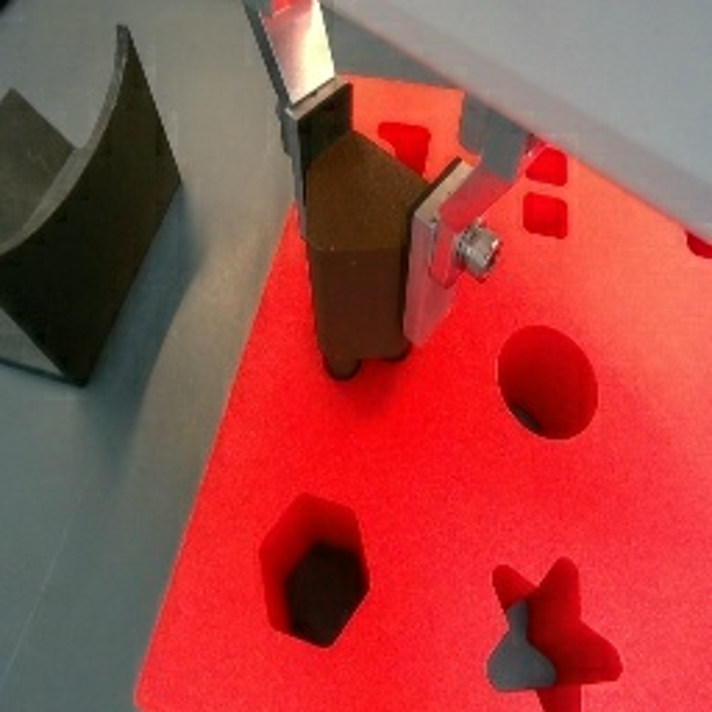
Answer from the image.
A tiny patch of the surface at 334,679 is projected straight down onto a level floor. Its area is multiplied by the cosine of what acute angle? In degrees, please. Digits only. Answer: 2
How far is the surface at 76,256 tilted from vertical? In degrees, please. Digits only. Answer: 0
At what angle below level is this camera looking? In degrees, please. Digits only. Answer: 59
